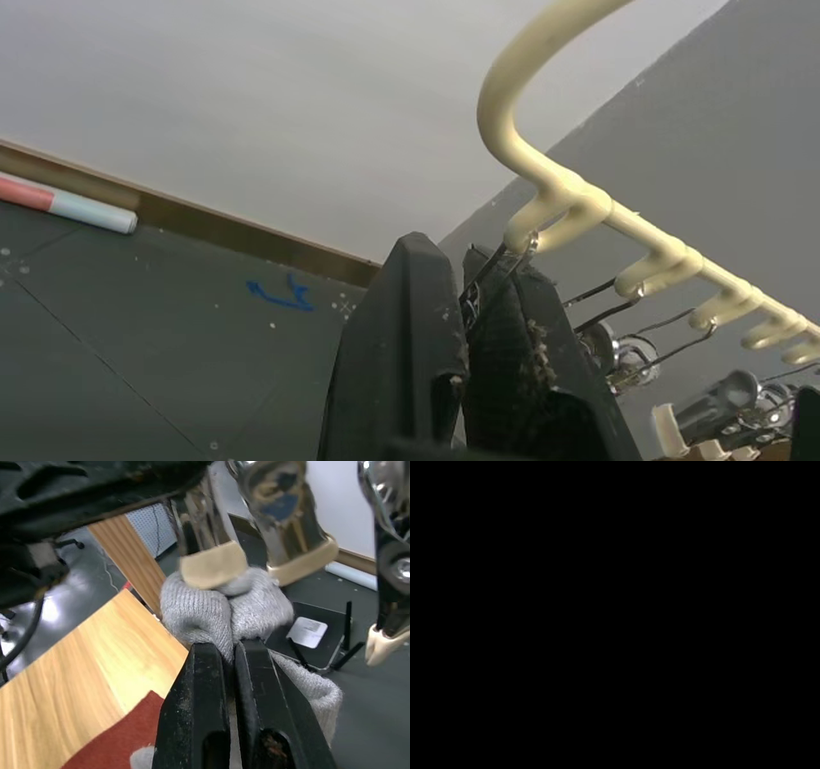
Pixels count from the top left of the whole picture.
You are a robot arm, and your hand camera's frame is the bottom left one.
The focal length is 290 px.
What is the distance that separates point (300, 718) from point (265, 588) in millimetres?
46

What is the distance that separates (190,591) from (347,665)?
3.096 feet

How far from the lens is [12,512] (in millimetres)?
69

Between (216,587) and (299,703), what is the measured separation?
45mm

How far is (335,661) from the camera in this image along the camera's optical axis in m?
0.885

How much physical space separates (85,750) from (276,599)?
30.0 cm

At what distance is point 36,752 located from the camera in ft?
1.112

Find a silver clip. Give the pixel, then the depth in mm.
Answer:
(211, 562), 92 mm

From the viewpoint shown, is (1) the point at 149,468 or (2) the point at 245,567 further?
(2) the point at 245,567

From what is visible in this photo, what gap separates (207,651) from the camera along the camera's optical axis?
0.269 ft

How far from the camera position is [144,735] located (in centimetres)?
28.9

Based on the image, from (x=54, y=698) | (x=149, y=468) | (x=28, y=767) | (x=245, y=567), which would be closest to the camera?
(x=149, y=468)

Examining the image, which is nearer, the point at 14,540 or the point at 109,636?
the point at 14,540

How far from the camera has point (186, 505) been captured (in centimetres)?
8.3

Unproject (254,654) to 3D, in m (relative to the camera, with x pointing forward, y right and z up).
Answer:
(0.079, 0.014, -0.011)

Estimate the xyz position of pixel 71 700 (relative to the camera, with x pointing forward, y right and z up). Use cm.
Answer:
(37.2, -17.6, -11.4)

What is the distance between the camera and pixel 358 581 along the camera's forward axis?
1.046m

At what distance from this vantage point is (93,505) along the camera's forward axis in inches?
2.93
